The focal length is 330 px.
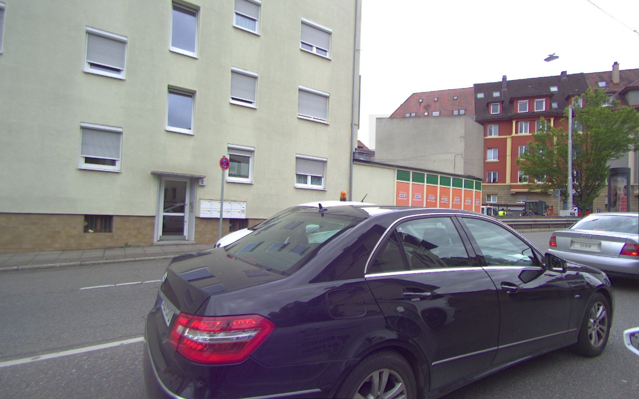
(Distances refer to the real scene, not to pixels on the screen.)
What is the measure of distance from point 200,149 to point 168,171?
146 cm

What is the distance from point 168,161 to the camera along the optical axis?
11410 millimetres

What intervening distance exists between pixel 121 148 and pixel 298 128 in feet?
21.9

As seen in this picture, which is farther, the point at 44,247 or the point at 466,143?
the point at 466,143

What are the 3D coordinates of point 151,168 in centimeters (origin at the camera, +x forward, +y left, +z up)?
(1099, 572, 109)

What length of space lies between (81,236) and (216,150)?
5.01m

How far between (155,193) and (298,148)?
5.87 m

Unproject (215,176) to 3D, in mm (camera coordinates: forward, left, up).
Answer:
(12288, 3990, 934)

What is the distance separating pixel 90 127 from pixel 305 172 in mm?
7915

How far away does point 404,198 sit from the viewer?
17.8 meters

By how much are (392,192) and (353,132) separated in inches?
149

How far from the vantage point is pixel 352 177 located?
15872mm

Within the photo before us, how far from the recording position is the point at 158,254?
30.4 ft

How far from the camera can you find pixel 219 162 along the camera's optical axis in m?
10.7

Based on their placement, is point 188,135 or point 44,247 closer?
point 44,247

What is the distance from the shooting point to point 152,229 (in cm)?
1117

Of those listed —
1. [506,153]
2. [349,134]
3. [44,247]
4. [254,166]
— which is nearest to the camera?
[44,247]

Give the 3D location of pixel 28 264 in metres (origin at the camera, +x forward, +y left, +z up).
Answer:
(7.73, 6.92, -1.42)

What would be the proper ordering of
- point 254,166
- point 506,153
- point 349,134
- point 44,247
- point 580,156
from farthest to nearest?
point 506,153
point 580,156
point 349,134
point 254,166
point 44,247

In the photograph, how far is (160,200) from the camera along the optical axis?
13555mm

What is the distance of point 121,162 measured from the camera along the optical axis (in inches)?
421

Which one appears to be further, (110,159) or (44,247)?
(110,159)

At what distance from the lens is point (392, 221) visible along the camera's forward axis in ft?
7.42
